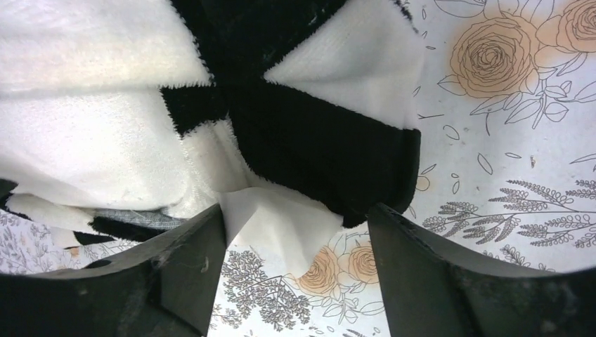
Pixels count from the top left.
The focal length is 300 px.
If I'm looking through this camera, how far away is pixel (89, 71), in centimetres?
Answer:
approximately 10.7 centimetres
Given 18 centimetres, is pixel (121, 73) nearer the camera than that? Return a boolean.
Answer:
true
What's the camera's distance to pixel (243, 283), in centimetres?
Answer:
approximately 25.4 centimetres
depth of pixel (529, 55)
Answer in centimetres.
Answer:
approximately 15.3 centimetres
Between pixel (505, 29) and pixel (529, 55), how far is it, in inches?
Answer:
approximately 0.7 inches
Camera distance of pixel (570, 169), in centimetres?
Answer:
approximately 15.1 centimetres
